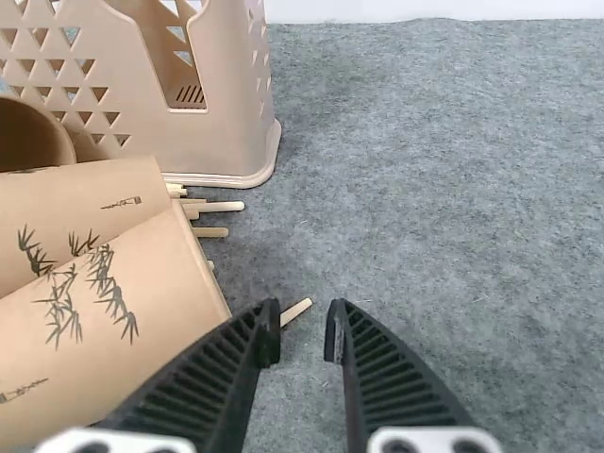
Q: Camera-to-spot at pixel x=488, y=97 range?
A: About 12.6 inches
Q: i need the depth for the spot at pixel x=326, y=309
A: About 8.4 inches
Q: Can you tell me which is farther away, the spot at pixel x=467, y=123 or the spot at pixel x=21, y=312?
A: The spot at pixel x=467, y=123
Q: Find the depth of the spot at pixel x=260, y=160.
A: About 10.6 inches
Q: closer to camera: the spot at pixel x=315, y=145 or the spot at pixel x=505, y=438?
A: The spot at pixel x=505, y=438
